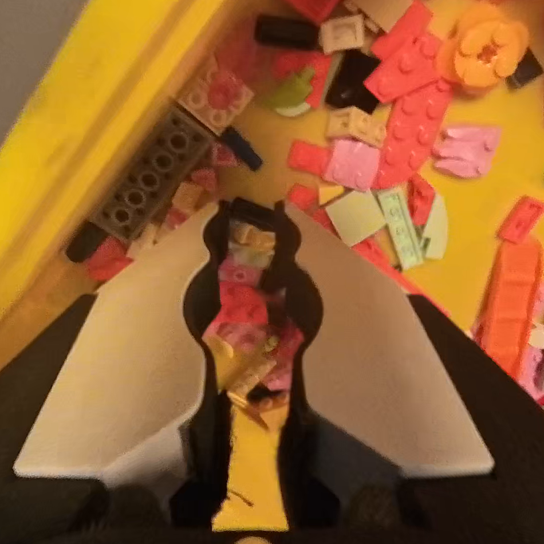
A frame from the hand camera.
How far off is the yellow bin located at 78,121 from whoever took this picture?
1) 41 mm 2) 7 mm 3) 23 mm 4) 13 mm
1
Say how far the yellow bin located at 78,121 is from the grey holed brick located at 152,174.
1) 65 mm 2) 192 mm 3) 134 mm 4) 93 mm
4
What depth does the camera see the grey holed brick located at 152,174 at?
1) 280 mm 2) 131 mm 3) 29 mm 4) 61 mm
2
The spot at 490,174 — depth?
1) 36 mm 2) 153 mm 3) 18 mm 4) 74 mm
2
